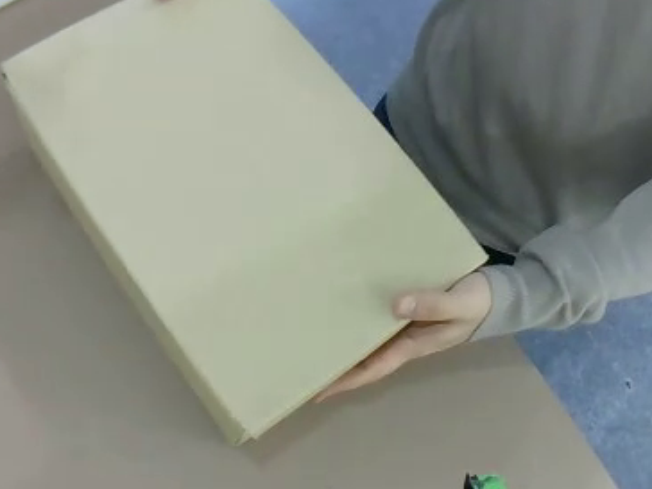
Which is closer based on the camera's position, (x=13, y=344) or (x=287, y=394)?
(x=287, y=394)

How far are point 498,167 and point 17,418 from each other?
1.723 feet

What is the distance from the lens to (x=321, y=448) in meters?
0.517

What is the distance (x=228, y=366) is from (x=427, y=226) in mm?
178

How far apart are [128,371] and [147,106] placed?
0.212 m

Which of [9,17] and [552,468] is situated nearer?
[552,468]

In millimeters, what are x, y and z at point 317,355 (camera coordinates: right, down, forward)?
(-5, 72, 424)

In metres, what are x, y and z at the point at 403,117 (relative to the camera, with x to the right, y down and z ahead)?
(0.096, -0.157, 0.797)

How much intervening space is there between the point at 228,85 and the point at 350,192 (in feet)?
0.412

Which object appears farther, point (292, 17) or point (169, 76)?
point (292, 17)

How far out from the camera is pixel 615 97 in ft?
1.654

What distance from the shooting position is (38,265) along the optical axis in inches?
20.72

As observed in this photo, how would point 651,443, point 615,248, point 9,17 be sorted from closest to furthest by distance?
point 615,248
point 9,17
point 651,443

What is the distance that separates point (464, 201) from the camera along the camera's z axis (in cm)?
76.3

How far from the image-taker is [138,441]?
0.490 m

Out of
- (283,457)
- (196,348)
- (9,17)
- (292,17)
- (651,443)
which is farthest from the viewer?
(292,17)

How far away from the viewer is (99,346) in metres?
0.512

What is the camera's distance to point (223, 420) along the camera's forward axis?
1.412ft

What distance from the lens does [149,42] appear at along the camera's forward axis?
1.603ft

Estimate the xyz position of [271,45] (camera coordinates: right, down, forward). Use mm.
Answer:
(-43, -160, 511)

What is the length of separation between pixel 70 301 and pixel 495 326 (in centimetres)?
34.3

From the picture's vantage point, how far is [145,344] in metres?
0.521

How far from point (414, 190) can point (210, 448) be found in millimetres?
258
